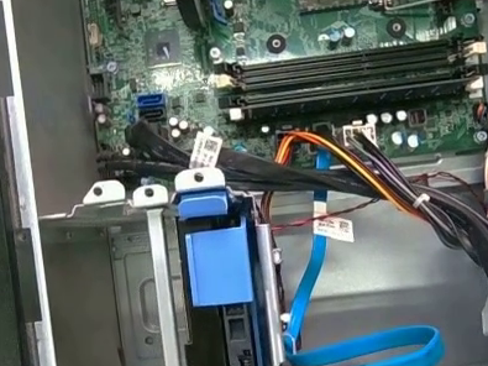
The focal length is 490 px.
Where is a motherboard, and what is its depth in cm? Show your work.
Location: (250, 38)
Edge pixels: (87, 48), (483, 48)
Apparent size = 483 - 87 = 396 px
Physical size ≈ 24.3 cm
Distance = focal length * physical size / apparent size = 490 * 24.3 / 396 = 30.1 cm
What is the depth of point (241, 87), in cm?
30.1
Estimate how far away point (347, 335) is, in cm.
33.2
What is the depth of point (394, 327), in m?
0.333
